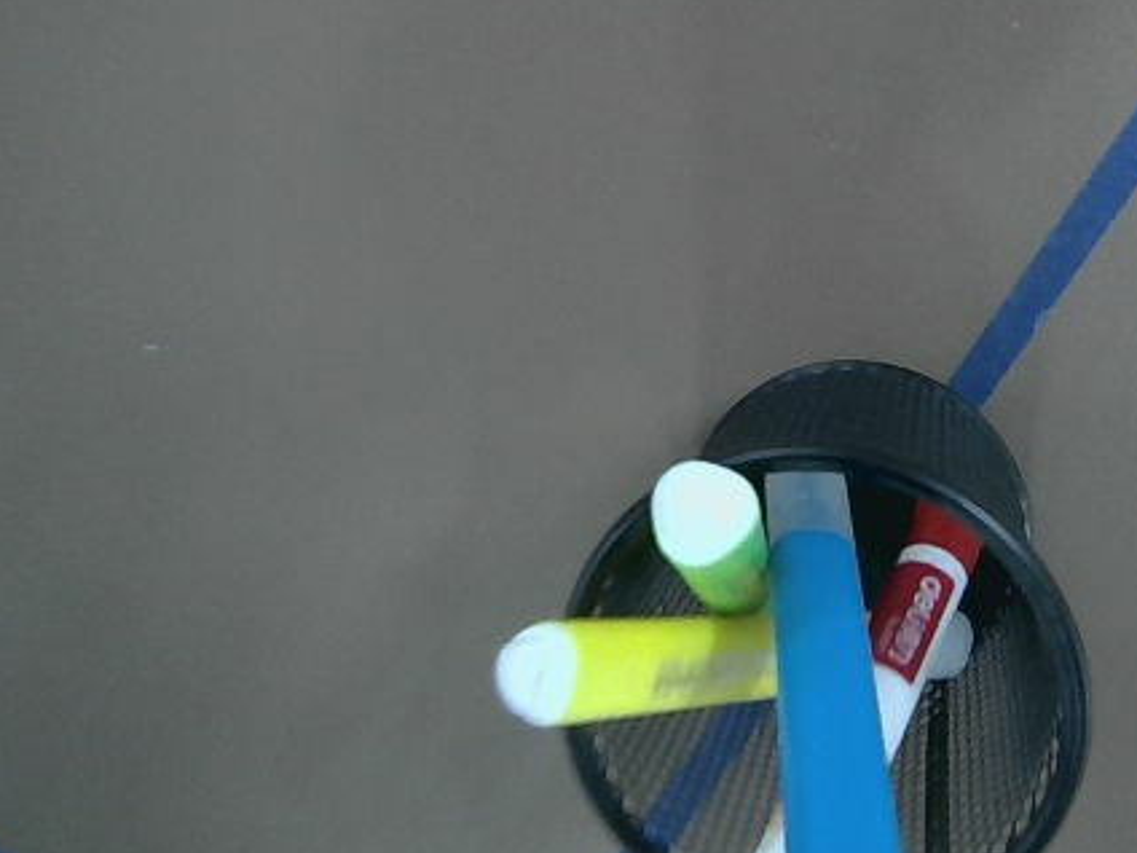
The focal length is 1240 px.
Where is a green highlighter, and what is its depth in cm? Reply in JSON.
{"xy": [709, 535], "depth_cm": 19.1}
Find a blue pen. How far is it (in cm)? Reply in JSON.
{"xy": [840, 808], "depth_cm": 15.9}
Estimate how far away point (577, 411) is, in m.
0.30
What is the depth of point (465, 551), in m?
0.31
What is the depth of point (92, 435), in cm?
32.6
